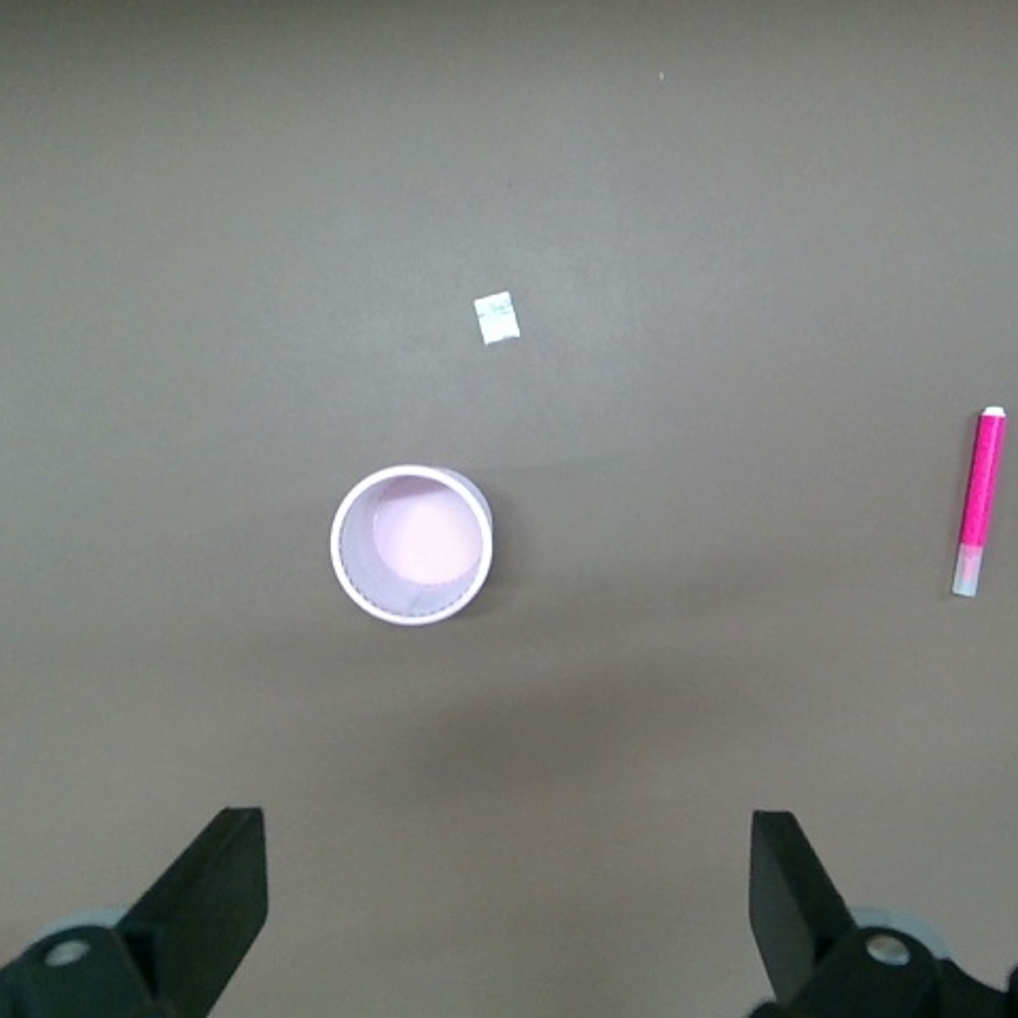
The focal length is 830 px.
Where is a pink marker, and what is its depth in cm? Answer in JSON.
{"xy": [991, 429], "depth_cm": 55.5}
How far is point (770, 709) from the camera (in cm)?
57.9
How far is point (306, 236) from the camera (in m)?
0.528
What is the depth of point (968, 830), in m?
0.597
